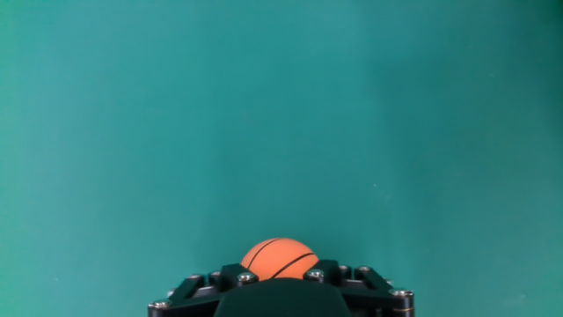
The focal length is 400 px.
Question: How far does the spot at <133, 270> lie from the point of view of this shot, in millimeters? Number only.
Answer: 304

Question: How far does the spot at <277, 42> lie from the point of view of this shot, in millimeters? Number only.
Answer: 320

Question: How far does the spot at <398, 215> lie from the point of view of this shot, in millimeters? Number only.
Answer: 301

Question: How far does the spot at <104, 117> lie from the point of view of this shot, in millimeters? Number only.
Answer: 318

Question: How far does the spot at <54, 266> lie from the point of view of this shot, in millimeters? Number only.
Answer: 306

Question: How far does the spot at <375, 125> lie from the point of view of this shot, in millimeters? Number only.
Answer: 310

